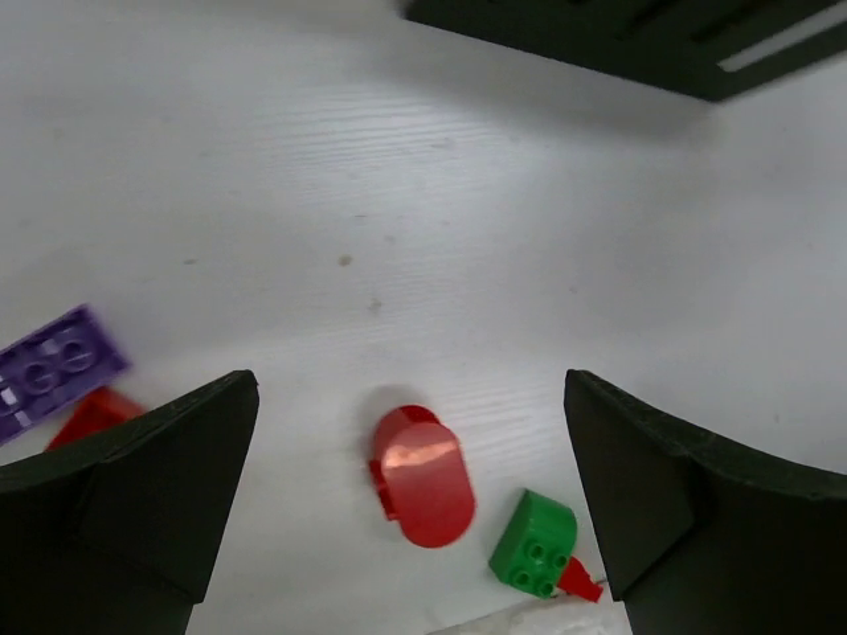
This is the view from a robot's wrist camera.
<question>Swinging the camera to the left, is the purple lego at (69, 357) lost from view later or earlier than the middle of the current shot?</question>
<answer>Later</answer>
<question>Taking the gripper as zero, is the green lego at (534, 549)'s sideways error toward the camera's left or right?</question>
<answer>Right</answer>
<question>Using column numbers that increase to the right, is the column of the green lego at (534, 549) the bigger number compared with the purple lego at (69, 357)?</question>
<answer>Yes</answer>
